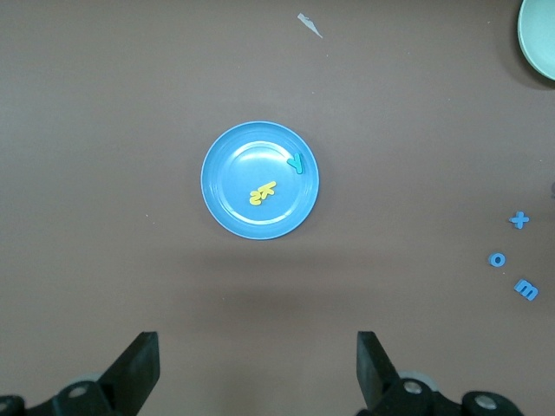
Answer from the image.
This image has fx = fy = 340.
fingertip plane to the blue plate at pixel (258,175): 42.5 cm
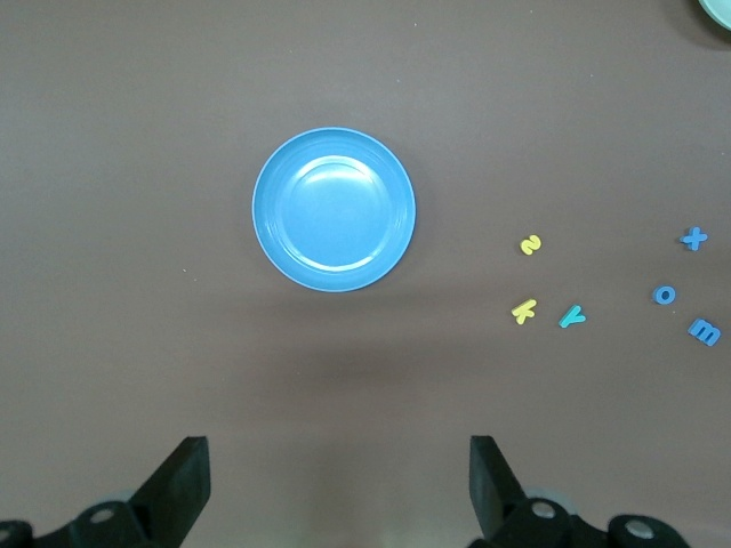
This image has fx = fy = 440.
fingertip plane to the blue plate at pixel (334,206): 40.1 cm
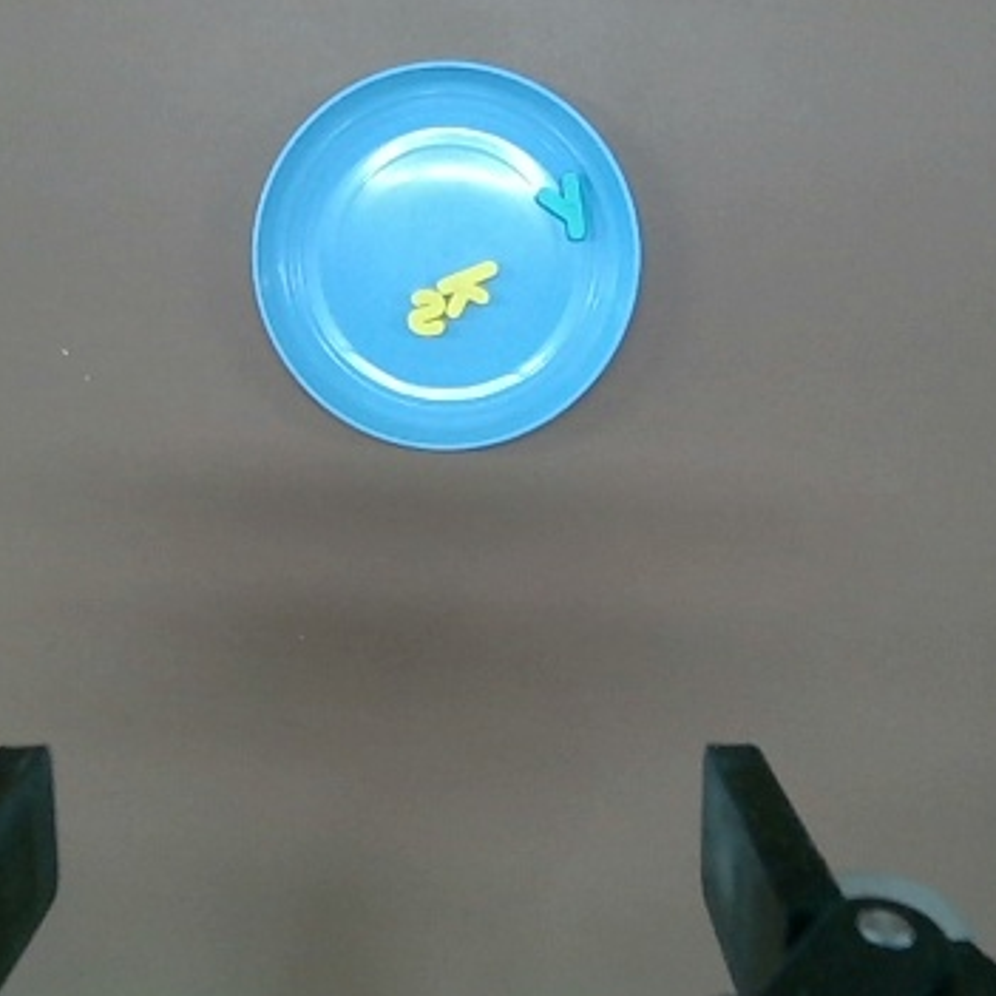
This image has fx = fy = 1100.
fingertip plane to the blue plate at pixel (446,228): 42.4 cm
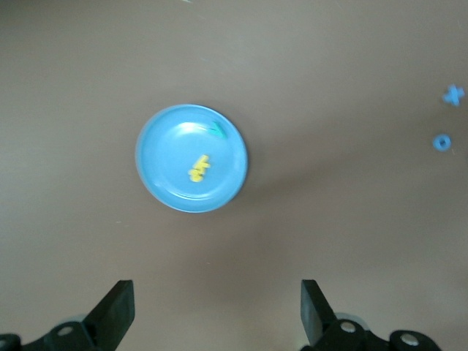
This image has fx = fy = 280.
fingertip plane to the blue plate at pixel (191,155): 36.8 cm
